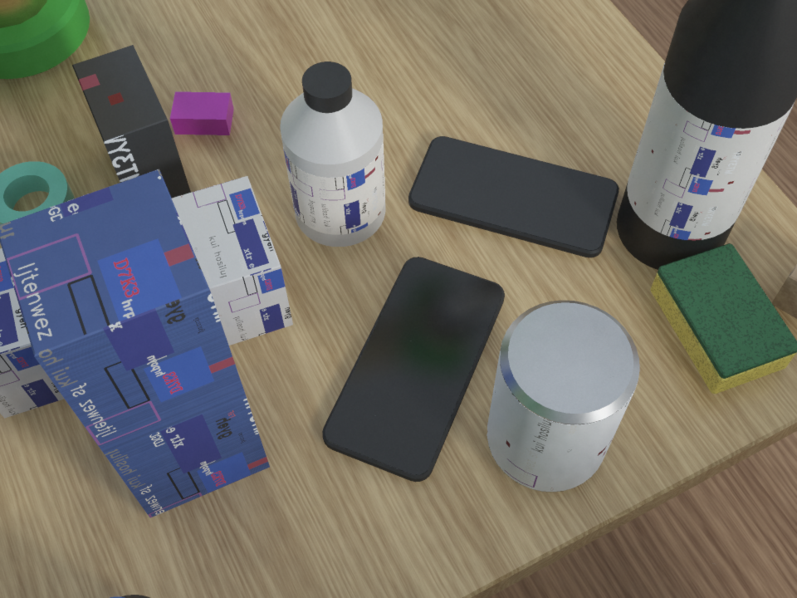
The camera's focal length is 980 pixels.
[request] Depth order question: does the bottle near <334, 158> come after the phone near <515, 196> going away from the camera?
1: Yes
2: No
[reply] 2
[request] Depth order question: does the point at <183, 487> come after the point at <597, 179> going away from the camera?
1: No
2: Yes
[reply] 1
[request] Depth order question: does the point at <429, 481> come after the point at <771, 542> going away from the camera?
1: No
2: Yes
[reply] 1
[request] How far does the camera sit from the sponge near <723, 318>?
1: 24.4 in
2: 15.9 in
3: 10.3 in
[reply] 1
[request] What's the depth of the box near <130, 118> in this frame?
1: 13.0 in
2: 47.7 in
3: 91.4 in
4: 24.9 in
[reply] 4
